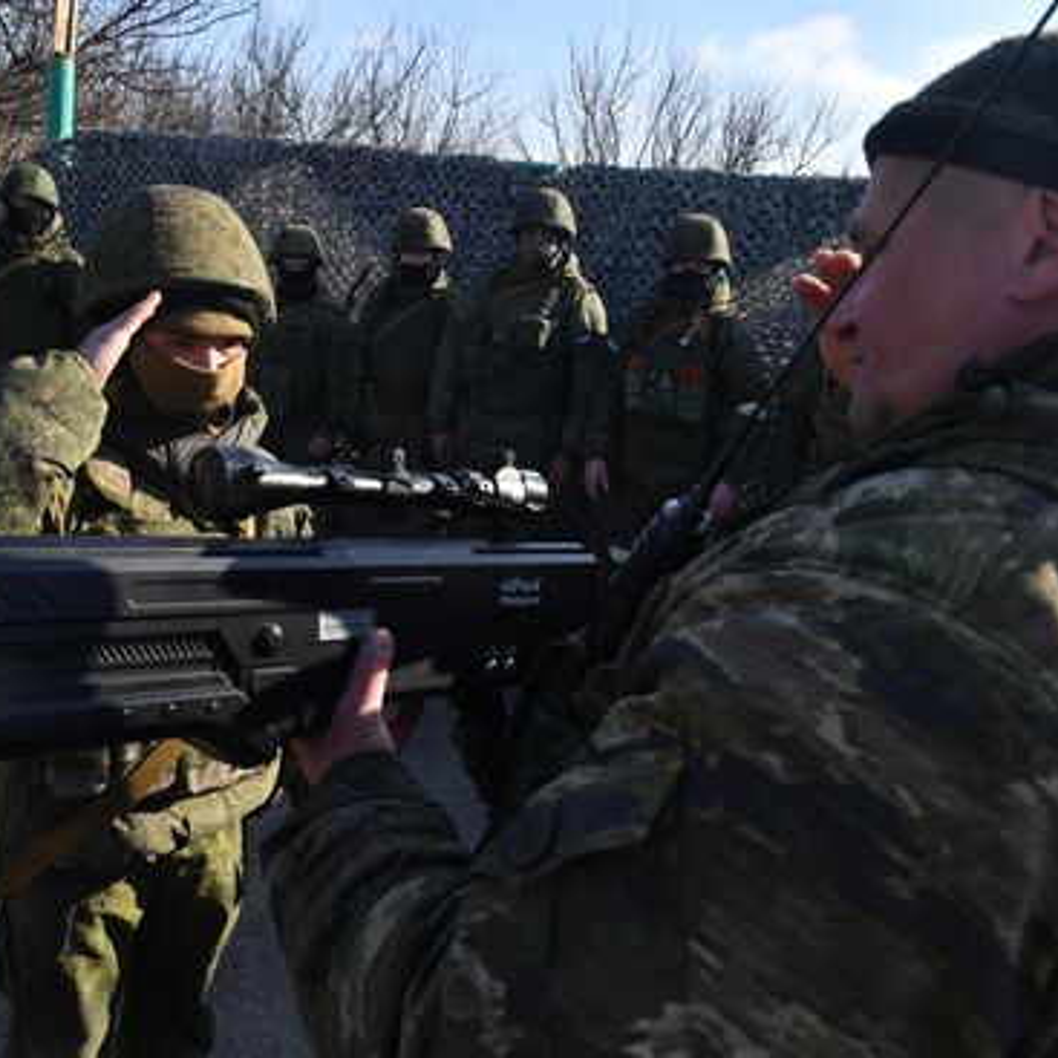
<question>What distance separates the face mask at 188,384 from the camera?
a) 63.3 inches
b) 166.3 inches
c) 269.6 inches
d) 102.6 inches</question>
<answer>d)</answer>
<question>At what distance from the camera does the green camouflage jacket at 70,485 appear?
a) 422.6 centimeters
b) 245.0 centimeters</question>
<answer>b)</answer>
